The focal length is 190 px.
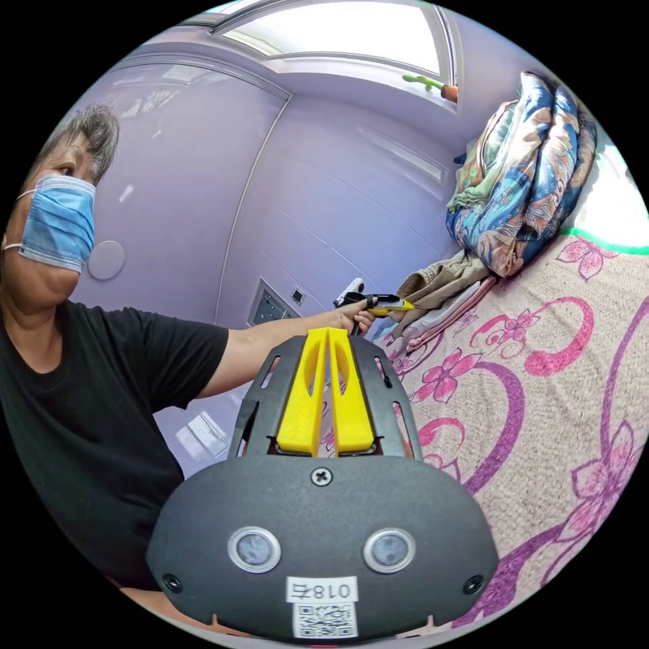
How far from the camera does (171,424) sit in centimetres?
194.1

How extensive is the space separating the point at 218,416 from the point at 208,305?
174.3cm

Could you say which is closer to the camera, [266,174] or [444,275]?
[444,275]

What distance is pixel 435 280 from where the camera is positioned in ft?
1.290

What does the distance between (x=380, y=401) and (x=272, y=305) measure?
2323mm

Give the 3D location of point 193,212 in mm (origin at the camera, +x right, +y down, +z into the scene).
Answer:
(-1438, -1270, 1519)

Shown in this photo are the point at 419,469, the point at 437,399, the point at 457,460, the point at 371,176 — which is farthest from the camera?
the point at 371,176

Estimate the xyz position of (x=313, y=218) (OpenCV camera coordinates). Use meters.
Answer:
(-0.119, -0.997, 1.519)

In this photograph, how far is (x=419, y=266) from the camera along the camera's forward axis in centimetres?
127.3

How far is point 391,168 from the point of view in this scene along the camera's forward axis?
1.057 m

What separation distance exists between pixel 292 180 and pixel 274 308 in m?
1.428

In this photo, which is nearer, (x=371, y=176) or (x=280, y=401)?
(x=280, y=401)

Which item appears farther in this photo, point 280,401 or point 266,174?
point 266,174

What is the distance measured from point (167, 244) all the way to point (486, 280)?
256.1 cm

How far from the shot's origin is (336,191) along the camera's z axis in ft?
4.350

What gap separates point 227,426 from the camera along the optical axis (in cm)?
232.7

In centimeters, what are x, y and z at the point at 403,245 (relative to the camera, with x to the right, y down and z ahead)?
(57.0, -63.3, 127.5)

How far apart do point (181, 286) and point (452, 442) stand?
2.924 meters

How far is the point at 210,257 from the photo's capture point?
216.2cm

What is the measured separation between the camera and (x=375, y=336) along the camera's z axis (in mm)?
1307

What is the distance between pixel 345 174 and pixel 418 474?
175.6cm

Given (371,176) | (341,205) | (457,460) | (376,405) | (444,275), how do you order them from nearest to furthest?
1. (376,405)
2. (457,460)
3. (444,275)
4. (371,176)
5. (341,205)

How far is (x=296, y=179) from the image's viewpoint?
56.10 inches
